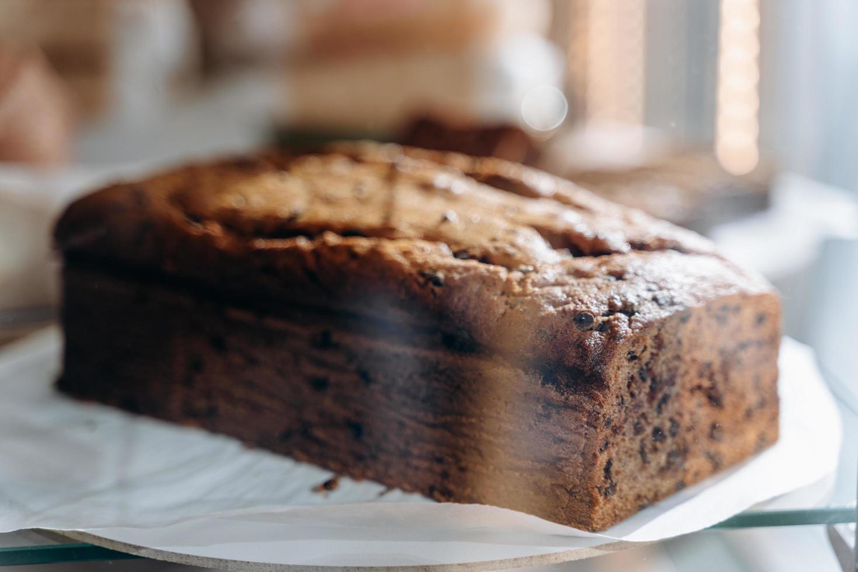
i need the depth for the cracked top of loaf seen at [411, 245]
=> about 412mm
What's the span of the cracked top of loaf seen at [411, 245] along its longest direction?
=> about 235mm
